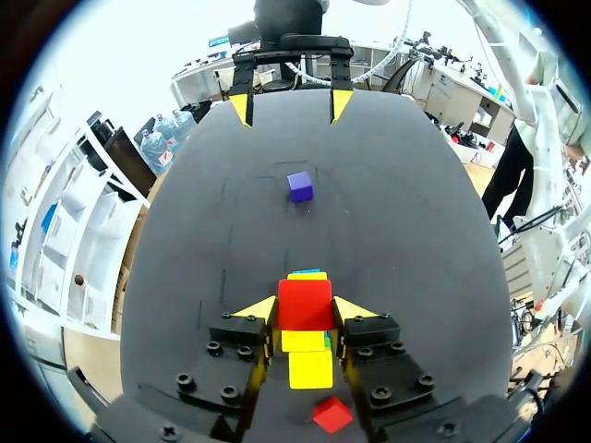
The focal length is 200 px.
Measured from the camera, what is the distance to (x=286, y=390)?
0.536ft

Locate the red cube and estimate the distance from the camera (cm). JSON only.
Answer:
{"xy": [305, 305], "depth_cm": 10.2}

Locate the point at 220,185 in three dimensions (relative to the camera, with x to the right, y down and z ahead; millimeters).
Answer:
(-152, -72, 322)

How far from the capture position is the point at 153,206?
0.316 metres

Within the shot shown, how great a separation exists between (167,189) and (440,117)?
2083 millimetres

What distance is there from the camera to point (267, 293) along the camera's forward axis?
226mm

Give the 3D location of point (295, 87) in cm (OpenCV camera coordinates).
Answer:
(-8.2, -133.4, 152.8)

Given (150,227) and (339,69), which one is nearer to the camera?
(339,69)

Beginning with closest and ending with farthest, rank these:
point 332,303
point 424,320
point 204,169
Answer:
1. point 332,303
2. point 424,320
3. point 204,169

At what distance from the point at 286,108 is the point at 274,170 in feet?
0.815

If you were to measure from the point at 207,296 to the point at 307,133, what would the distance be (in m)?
0.358

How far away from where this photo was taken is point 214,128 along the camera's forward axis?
1.431 feet

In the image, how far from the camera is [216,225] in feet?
0.921

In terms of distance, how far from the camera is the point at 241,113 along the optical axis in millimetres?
169

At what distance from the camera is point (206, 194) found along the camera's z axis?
1.036 feet

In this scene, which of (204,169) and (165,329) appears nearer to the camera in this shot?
(165,329)

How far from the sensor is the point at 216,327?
6.7cm

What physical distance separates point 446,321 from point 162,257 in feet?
1.429
